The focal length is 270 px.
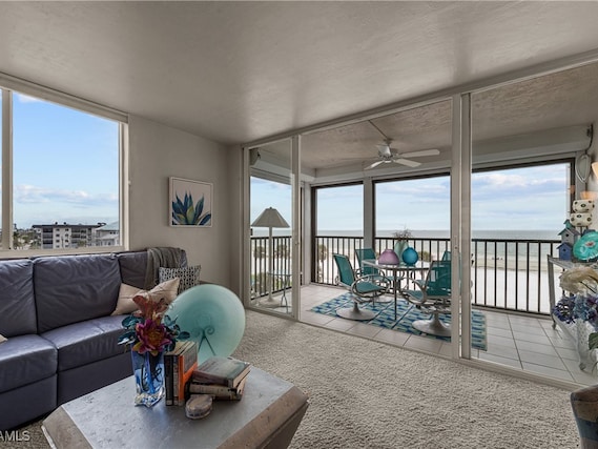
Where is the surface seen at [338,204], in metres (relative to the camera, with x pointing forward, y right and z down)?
(6.10, 0.88, -0.45)

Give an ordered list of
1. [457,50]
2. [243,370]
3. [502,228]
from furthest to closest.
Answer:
[502,228], [457,50], [243,370]

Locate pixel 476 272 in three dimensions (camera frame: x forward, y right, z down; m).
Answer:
(3.44, 2.21, 0.60)

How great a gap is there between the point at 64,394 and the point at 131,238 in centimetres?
163

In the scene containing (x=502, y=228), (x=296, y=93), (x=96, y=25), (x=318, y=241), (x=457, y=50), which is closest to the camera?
(x=96, y=25)

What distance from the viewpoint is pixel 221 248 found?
411cm

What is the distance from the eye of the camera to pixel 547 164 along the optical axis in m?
3.53

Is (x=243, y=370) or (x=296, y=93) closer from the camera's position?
(x=243, y=370)

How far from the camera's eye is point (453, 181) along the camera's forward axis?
8.30 feet

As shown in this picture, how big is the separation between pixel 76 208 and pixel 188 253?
1331 mm

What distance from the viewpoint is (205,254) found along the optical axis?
3871 millimetres

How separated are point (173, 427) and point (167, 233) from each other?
8.82ft

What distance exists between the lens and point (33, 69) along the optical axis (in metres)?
2.12

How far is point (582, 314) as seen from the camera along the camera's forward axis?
1164mm

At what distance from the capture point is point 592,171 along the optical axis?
2.32 m

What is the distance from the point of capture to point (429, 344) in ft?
9.50

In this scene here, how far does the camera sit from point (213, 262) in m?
3.99

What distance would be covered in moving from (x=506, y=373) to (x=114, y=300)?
3464 mm

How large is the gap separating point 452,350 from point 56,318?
11.1 feet

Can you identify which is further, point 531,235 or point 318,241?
point 318,241

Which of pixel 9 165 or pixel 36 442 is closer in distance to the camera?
pixel 36 442

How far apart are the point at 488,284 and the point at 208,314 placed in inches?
176

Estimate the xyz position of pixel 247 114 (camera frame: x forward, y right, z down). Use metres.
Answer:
(3.06, -0.59, -1.25)
